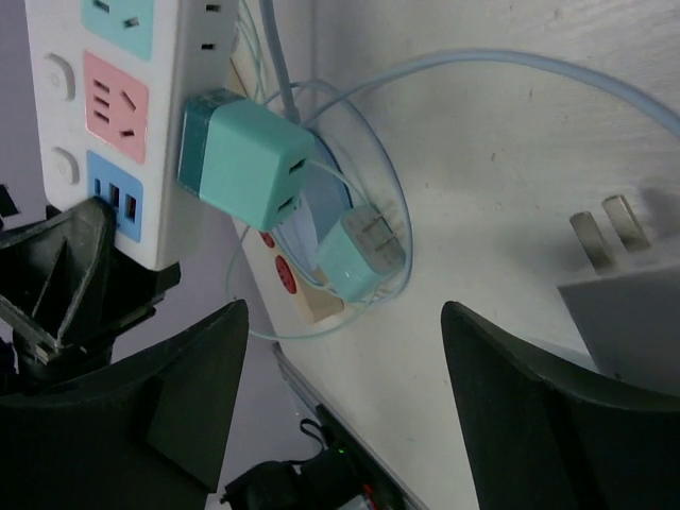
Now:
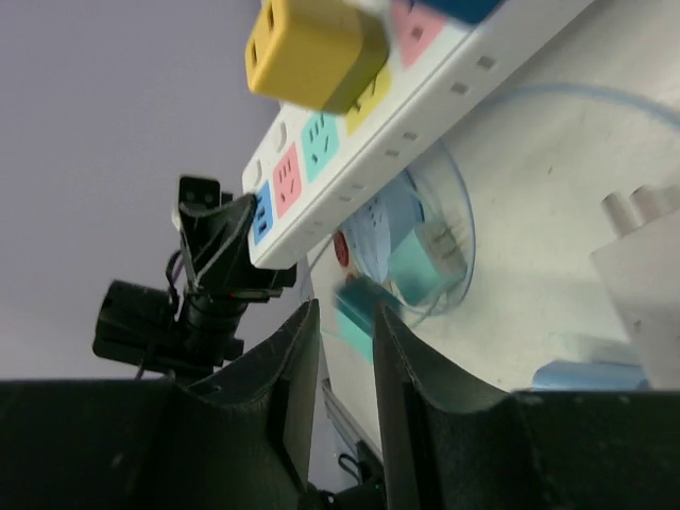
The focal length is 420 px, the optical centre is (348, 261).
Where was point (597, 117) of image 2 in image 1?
[551, 93]
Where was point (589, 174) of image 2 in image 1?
[542, 164]
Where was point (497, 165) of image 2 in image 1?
[428, 142]
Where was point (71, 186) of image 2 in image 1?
out of view
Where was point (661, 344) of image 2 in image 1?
hidden
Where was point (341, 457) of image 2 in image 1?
[303, 422]
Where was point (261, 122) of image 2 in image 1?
hidden
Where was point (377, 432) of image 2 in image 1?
[335, 397]
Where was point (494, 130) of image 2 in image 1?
[420, 99]
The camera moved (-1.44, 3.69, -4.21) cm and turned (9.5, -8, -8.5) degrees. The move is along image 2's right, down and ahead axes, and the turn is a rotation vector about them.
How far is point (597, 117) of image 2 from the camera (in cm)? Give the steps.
Match in image 1: (551, 93)
Lens distortion: small
Without the rotation = (551, 93) rotated by (-9.5, 8, 8.5) degrees = (636, 195)
Shift in y = 195 - 117 = 78 px
Pixels from centre = 195 - 261 = -66 px
Depth = (focal length * move down - pixels from centre * move ahead) / shift = (420 * 3.69 - (-66) * (-4.21)) / 78 = (1549.8 - 277.86) / 78 = 1271.94 / 78 = 16.3 cm
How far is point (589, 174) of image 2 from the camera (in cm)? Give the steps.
Match in image 1: (542, 164)
Lens distortion: small
Without the rotation = (542, 164) rotated by (-9.5, 8, 8.5) degrees = (622, 266)
Shift in y = 266 - 174 = 92 px
Pixels from centre = 266 - 261 = 5 px
Depth = (focal length * move down - pixels from centre * move ahead) / shift = (420 * 3.69 - 5 * (-4.21)) / 92 = (1549.8 - (-21.05)) / 92 = 1570.85 / 92 = 17.1 cm
